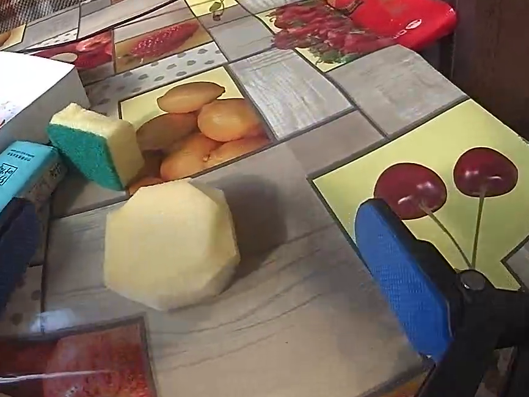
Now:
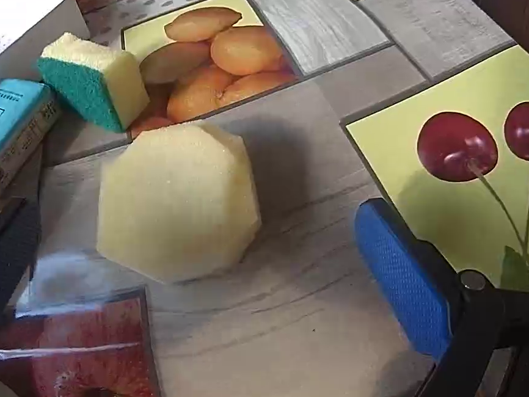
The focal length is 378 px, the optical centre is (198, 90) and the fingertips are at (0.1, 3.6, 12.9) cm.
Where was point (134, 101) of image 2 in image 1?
[132, 163]
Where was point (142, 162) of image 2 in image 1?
[140, 212]
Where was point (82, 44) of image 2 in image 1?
[86, 113]
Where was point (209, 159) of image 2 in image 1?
[197, 207]
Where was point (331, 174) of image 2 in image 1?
[300, 219]
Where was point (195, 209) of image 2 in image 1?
[186, 247]
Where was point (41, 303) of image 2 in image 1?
[52, 330]
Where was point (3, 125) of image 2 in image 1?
[16, 181]
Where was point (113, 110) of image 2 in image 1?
[114, 171]
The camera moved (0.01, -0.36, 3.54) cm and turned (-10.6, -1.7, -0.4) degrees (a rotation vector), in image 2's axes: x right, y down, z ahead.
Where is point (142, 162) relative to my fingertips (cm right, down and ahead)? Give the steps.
In image 1: (140, 212)
Lens distortion: too large to triangulate
Depth by eye ~ 14.6 cm
Right of the camera = (x - centre x) * depth / focal length = (142 - 198) * 14.6 / 378 = -2.2 cm
Down from the camera = (y - centre y) * depth / focal length = (162 - 90) * 14.6 / 378 = 2.8 cm
Offset = (right, down, depth) - fingertips = (-2.2, 2.8, 14.6) - (0.1, 3.6, 12.9) = (-2.3, -0.8, 1.7) cm
Between the fingers? no
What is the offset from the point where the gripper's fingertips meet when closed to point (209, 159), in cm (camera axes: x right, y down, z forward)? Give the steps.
In image 1: (197, 207)
Lens distortion: too large to triangulate
Depth by eye ~ 13.8 cm
Right of the camera = (x - centre x) * depth / focal length = (209 - 198) * 13.8 / 378 = 0.4 cm
Down from the camera = (y - centre y) * depth / focal length = (159 - 90) * 13.8 / 378 = 2.5 cm
Offset = (right, down, depth) - fingertips = (0.4, 2.5, 13.8) - (0.1, 3.6, 12.9) = (0.3, -1.1, 0.9) cm
Between the fingers? maybe
